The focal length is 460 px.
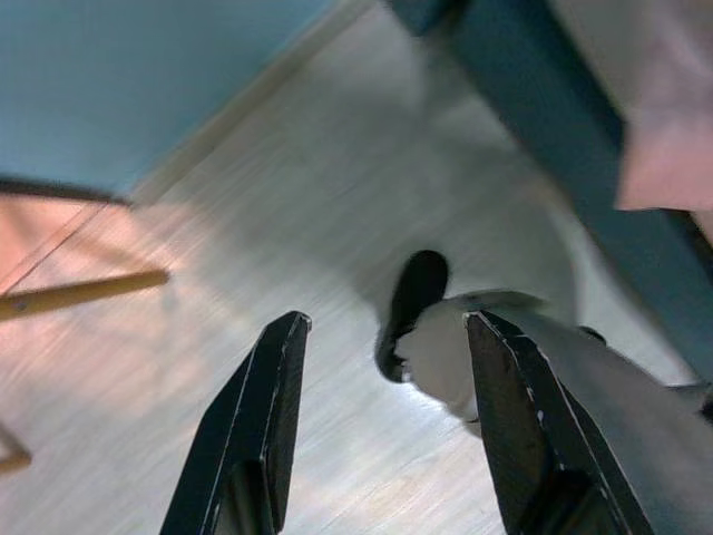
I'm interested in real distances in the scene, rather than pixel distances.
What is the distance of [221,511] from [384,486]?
676mm

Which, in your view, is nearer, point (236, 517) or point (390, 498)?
point (236, 517)

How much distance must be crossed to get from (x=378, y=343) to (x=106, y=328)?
39.6cm

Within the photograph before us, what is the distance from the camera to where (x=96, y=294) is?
19.78 inches

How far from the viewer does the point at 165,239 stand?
641mm

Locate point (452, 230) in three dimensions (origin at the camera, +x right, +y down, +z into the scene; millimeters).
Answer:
(127, -48, 621)

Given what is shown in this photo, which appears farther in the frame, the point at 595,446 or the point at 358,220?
the point at 358,220

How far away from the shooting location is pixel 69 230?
646 millimetres

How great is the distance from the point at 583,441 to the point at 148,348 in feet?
2.252

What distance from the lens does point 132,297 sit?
0.650 m

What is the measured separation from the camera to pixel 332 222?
633mm

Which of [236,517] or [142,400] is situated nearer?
[236,517]

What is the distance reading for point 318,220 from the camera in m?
0.633

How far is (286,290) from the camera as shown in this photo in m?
0.642

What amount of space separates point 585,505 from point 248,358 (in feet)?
0.197

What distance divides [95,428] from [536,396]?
75.5 cm

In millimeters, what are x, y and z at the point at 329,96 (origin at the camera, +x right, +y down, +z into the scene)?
(-43, -233, 625)

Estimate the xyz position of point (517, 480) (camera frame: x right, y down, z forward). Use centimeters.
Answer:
(2.8, 3.8, 7.9)

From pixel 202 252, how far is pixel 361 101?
1.005 ft

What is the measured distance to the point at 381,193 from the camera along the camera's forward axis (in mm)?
620

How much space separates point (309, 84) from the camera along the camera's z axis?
623 millimetres
